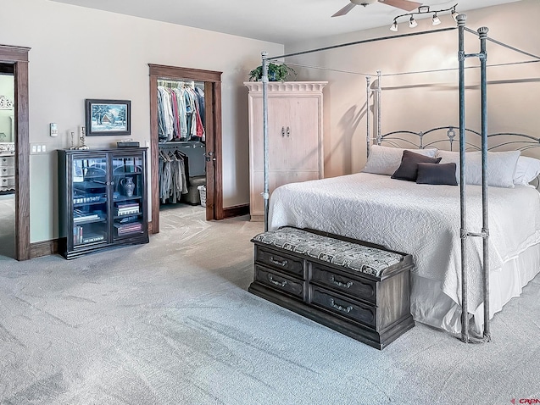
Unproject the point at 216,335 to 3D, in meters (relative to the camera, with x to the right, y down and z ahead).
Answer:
(-0.34, 0.86, 2.89)

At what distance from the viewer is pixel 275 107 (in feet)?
21.0

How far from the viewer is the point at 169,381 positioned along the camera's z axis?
7.72ft

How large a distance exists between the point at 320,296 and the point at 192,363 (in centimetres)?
101

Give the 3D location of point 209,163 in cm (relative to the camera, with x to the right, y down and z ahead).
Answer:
(-88, -58, 656)

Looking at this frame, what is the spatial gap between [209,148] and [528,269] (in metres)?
4.32

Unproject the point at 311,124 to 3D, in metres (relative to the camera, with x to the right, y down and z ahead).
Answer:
(0.59, -1.10, 6.39)

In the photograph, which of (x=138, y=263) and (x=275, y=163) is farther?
(x=275, y=163)

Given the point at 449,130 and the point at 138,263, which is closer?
the point at 138,263

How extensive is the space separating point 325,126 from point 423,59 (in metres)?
1.74

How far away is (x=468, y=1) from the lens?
15.5ft

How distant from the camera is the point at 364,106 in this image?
20.3 ft

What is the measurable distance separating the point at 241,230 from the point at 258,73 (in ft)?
7.30

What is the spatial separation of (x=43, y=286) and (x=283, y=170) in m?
3.60

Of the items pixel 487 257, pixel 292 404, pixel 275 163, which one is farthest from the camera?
pixel 275 163

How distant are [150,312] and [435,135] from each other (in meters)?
3.99

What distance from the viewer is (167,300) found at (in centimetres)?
350

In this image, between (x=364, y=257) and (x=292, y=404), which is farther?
(x=364, y=257)

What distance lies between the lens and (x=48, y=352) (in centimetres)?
267

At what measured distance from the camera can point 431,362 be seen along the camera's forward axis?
8.37 feet

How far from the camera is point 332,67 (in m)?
6.52

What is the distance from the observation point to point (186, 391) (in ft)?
7.45

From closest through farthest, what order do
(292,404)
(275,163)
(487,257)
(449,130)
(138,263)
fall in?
(292,404), (487,257), (138,263), (449,130), (275,163)
